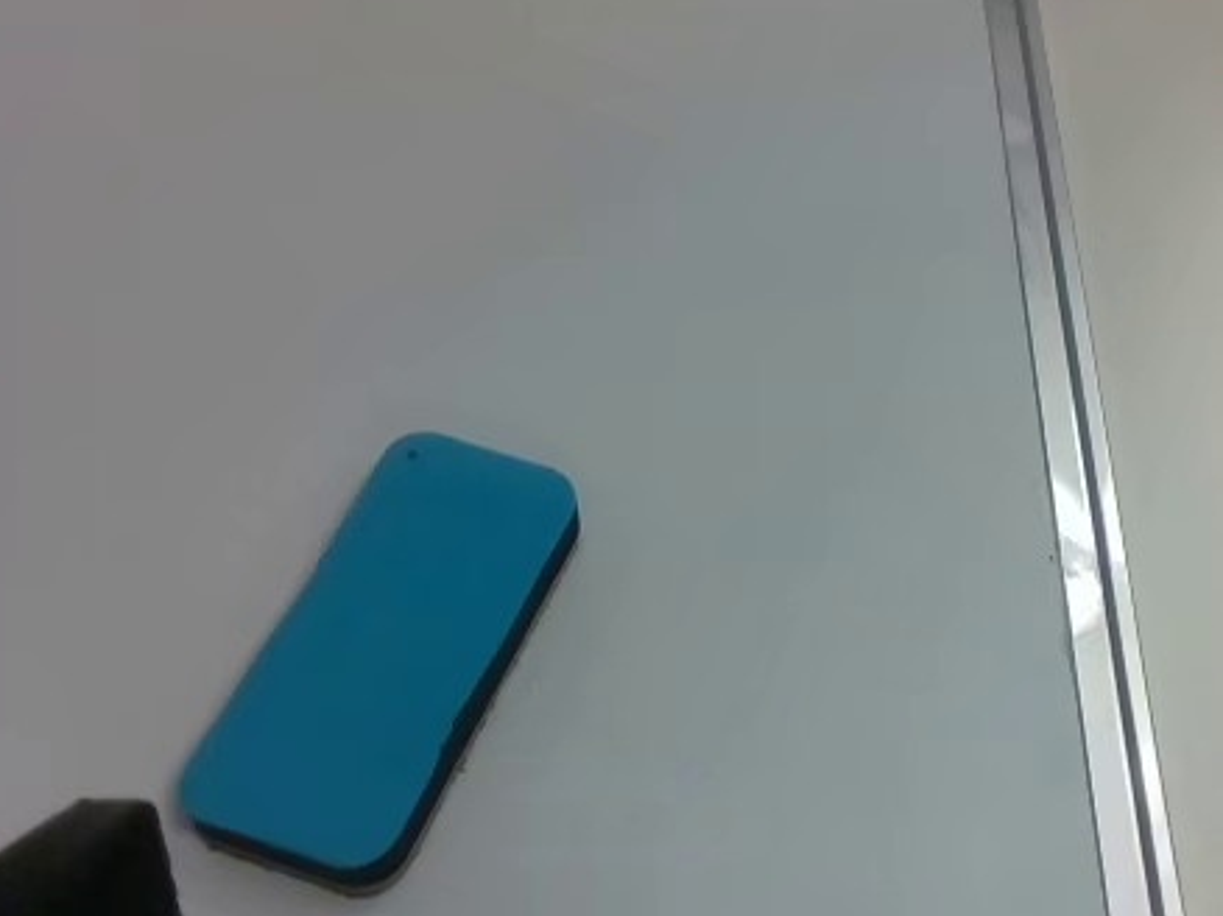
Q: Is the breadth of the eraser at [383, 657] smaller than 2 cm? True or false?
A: false
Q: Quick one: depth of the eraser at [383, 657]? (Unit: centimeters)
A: It's roughly 37.7 cm from the lens.
